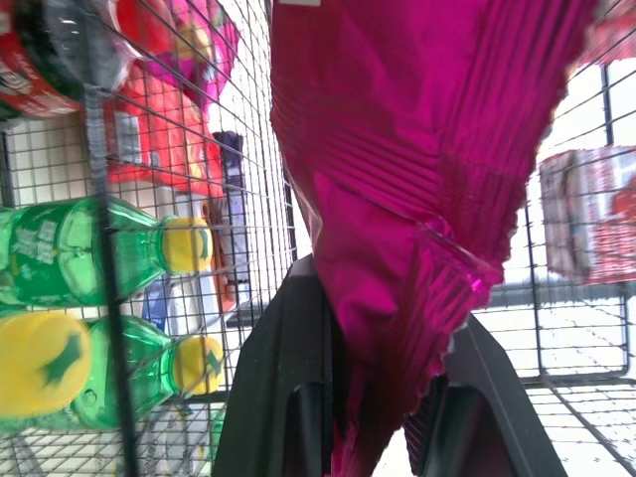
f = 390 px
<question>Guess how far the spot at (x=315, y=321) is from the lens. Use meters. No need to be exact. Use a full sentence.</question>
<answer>Seen from the camera, the spot at (x=315, y=321) lies at a depth of 0.07 meters.</answer>
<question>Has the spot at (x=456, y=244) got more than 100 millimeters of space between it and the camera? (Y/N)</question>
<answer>N.</answer>
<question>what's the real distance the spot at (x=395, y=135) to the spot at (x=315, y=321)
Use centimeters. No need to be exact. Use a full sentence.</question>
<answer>The distance separating the spot at (x=395, y=135) and the spot at (x=315, y=321) is roughly 3 centimeters.</answer>
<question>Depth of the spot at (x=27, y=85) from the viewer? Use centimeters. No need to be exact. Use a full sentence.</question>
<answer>The depth of the spot at (x=27, y=85) is 20 centimeters.</answer>
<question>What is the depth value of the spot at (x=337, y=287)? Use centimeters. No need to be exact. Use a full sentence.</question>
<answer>The distance between the lens and the spot at (x=337, y=287) is 7 centimeters.</answer>
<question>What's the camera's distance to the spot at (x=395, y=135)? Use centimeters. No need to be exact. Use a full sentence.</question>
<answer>In camera coordinates, the spot at (x=395, y=135) has a depth of 6 centimeters.</answer>
